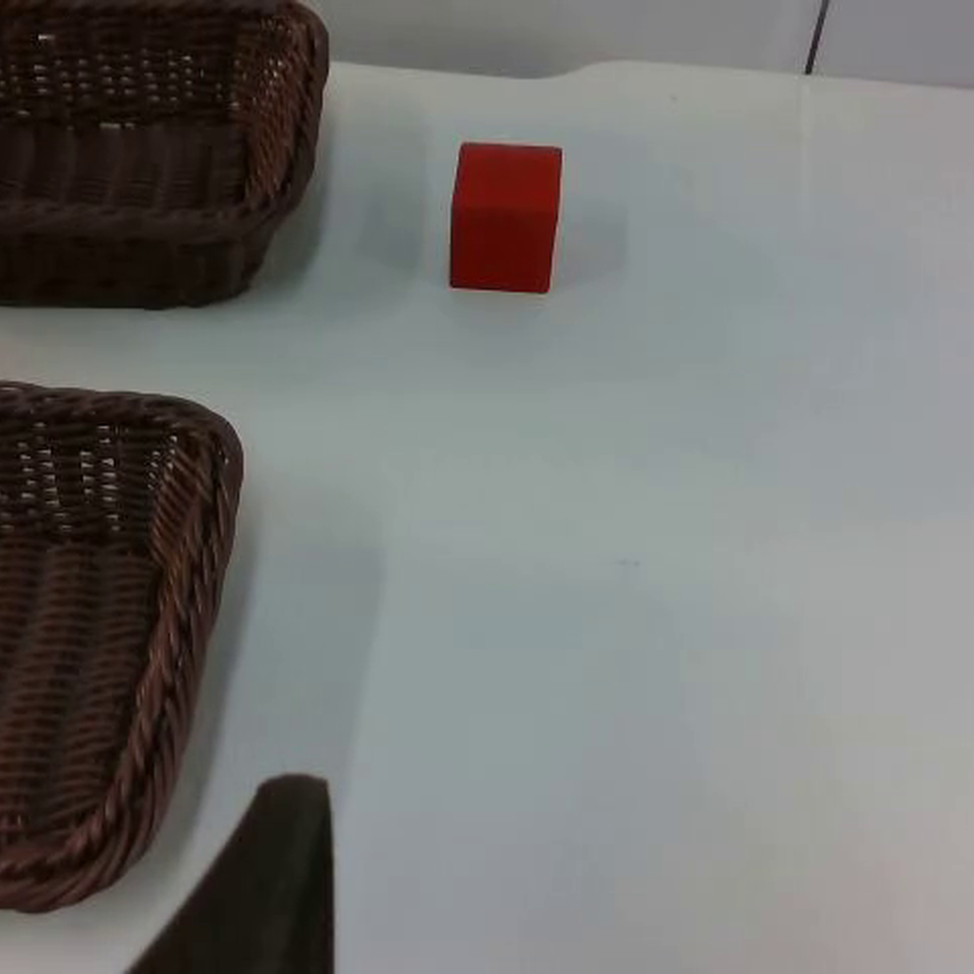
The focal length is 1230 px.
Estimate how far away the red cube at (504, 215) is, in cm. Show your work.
Actual size ≈ 6.8 cm
Edges: (500, 291), (509, 145)
Size in pixels = √((509 − 500)² + (291 − 145)²) = 146 px
Depth = focal length × actual size ÷ size in pixels = 1230 × 6.8 ÷ 146 = 57.3 cm
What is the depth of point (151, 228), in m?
0.53
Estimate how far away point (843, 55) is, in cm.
70.6
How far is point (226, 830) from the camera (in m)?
0.42
